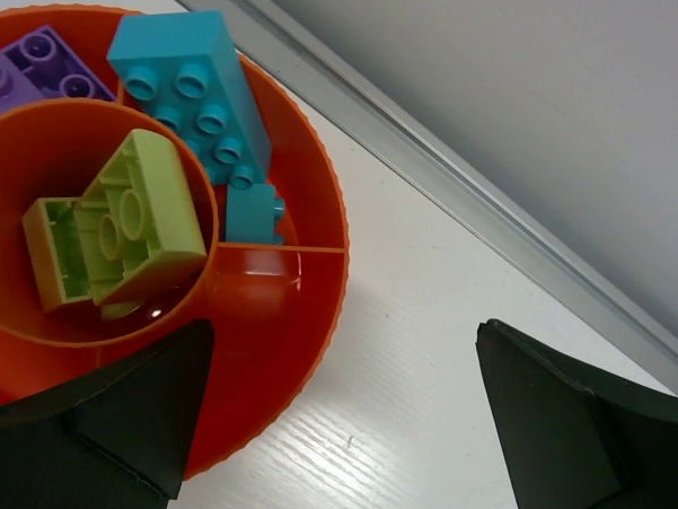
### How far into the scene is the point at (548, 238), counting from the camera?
0.311 m

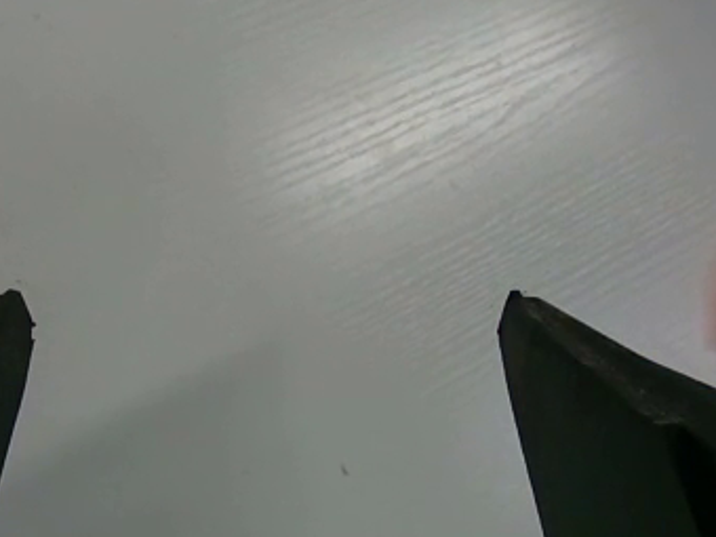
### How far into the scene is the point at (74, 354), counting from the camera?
0.283 m

